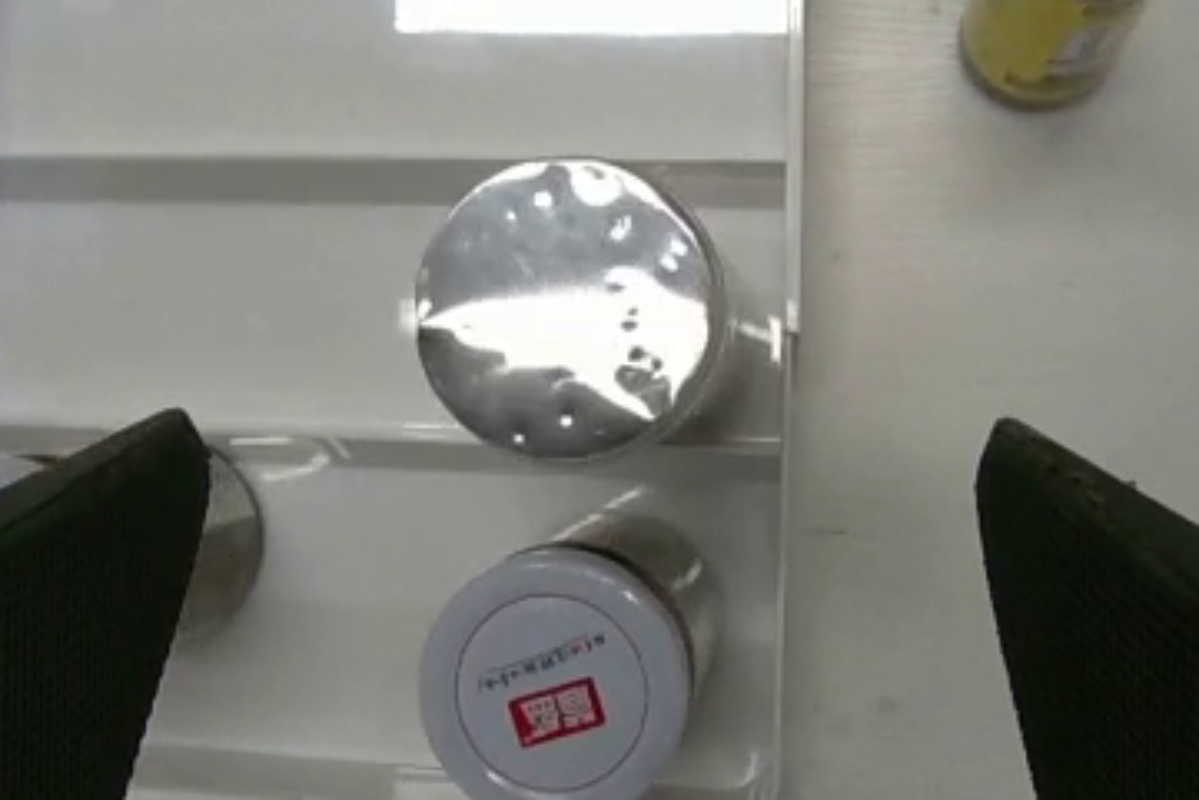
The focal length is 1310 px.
The physical width of the silver-lidded jar comes out to 5.9 cm.
Measured from the camera, the silver-lidded jar is 24.1 cm away.
